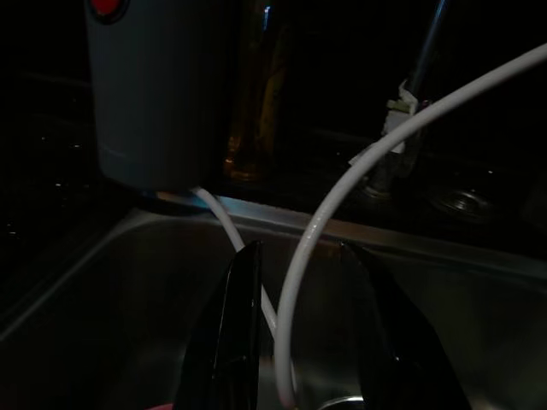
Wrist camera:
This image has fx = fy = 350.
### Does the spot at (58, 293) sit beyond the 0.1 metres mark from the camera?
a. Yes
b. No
a. Yes

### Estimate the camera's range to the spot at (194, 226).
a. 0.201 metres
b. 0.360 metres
b. 0.360 metres

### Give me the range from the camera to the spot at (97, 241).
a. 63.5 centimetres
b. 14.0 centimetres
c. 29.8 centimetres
c. 29.8 centimetres

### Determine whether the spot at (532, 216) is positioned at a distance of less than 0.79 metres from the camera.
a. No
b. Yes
b. Yes

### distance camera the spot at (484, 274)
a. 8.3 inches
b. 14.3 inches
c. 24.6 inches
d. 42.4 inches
b. 14.3 inches

